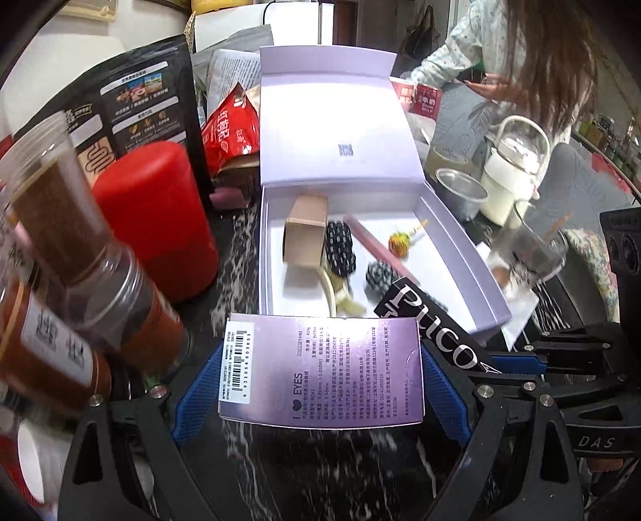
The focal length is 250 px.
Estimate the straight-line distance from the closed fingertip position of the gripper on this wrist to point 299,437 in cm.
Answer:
10.6

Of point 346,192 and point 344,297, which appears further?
point 346,192

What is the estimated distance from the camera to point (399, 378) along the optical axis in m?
0.099

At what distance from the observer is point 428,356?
0.100 meters

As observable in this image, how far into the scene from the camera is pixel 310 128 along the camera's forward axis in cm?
29.2

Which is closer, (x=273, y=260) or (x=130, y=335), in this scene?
(x=130, y=335)

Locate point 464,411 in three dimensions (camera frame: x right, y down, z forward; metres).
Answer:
(0.050, 0.048, 0.064)

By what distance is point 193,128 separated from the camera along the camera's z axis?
23.8 centimetres

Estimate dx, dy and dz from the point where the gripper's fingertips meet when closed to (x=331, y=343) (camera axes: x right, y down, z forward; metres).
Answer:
(0.006, -0.002, -0.023)

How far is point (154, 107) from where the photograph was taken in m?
0.184

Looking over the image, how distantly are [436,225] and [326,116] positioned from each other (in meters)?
0.214

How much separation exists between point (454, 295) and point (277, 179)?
250 millimetres

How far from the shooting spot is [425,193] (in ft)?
1.000

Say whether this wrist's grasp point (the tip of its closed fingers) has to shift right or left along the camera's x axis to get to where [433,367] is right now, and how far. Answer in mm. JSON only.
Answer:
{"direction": "right", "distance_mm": 51}

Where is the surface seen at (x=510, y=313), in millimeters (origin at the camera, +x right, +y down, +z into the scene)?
(177, 39, 174)

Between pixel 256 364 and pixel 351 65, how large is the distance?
1.441 ft

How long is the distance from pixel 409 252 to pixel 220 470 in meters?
0.308

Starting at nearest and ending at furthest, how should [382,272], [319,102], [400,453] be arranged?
1. [400,453]
2. [382,272]
3. [319,102]

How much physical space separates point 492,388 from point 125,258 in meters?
0.221

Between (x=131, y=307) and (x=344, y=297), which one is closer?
(x=131, y=307)

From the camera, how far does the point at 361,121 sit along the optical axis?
0.302 metres

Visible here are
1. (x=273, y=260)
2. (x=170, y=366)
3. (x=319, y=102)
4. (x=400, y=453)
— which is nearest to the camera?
(x=400, y=453)

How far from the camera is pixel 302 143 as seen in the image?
0.945 ft

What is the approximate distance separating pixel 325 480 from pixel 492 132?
0.692 m

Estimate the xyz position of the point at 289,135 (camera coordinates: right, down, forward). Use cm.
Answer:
(-3.8, -17.8, 28.7)

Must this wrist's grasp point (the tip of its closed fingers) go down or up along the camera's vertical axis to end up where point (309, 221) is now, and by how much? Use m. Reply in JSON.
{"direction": "up", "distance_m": 0.078}

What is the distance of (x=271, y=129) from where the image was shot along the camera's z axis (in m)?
0.286
